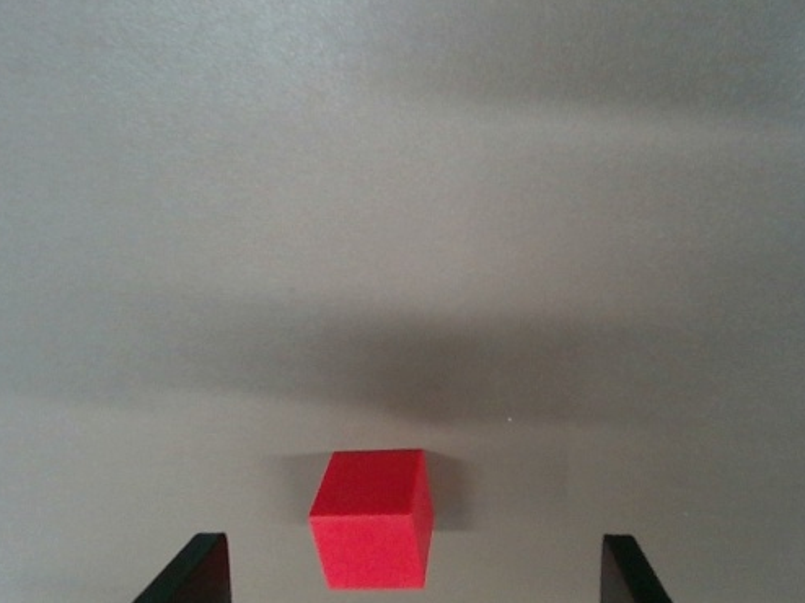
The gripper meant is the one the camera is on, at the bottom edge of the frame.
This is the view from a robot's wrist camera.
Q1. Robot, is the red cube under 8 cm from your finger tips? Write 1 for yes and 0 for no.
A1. 1

